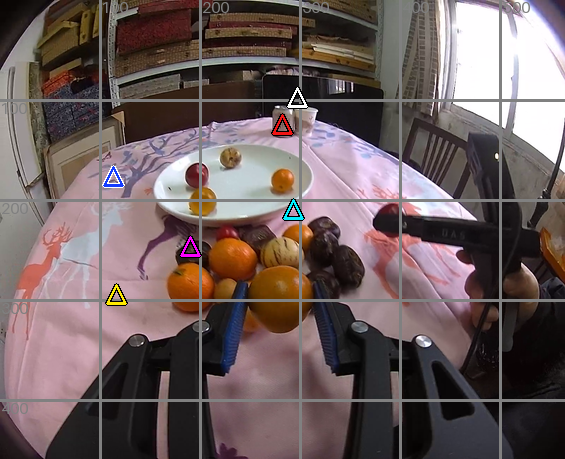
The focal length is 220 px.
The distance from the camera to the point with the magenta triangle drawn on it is 8.8 in.
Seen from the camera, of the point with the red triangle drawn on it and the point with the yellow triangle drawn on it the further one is the point with the red triangle drawn on it.
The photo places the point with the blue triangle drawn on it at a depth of 15.9 in.
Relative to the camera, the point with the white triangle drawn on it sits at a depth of 46.3 in.
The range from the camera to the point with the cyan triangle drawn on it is 12.6 in.
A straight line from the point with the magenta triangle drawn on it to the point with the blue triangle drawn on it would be 15.3 in long.
